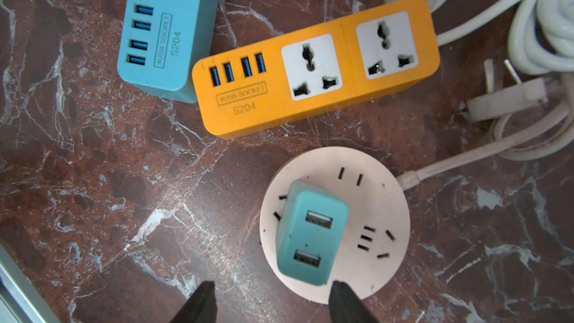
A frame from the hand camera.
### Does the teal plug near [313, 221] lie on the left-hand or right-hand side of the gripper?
right

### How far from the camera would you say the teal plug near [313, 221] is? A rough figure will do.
10 cm

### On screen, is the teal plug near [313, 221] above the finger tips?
yes

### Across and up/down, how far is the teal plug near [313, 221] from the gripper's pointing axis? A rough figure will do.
2 cm to the right and 2 cm up

